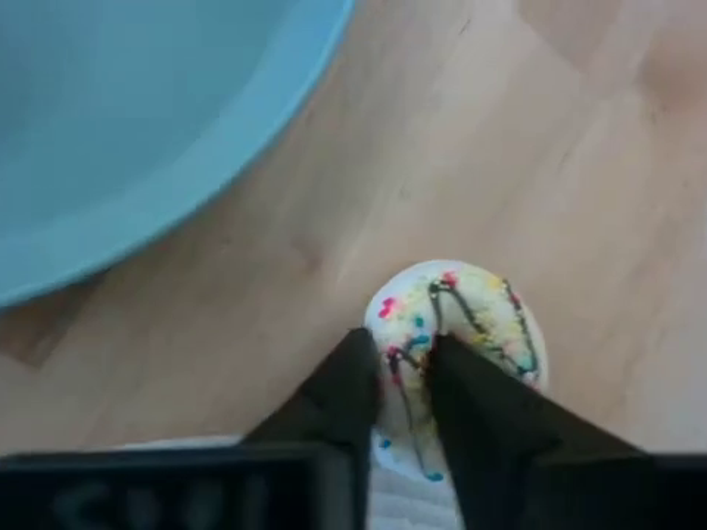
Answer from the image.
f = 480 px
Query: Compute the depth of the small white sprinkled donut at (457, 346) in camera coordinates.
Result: 97 mm
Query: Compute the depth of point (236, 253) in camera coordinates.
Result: 100 mm
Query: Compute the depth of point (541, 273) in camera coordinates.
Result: 125 mm
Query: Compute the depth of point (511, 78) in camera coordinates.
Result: 122 mm
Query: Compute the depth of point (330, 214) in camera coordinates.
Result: 106 mm
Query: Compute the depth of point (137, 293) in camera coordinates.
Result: 94 mm
